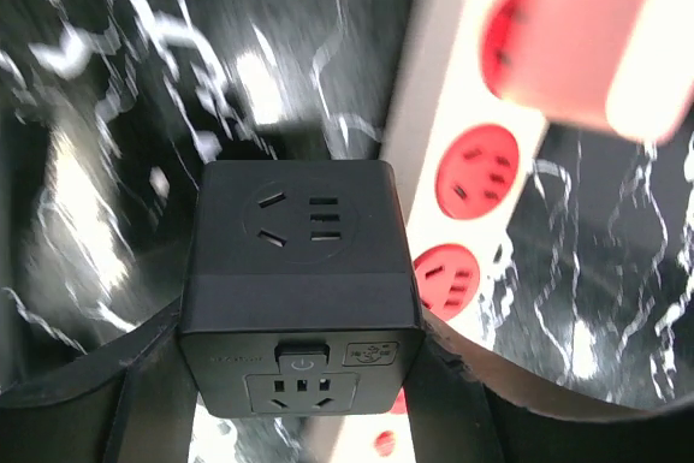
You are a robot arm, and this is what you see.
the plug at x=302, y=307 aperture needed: 5.6 cm
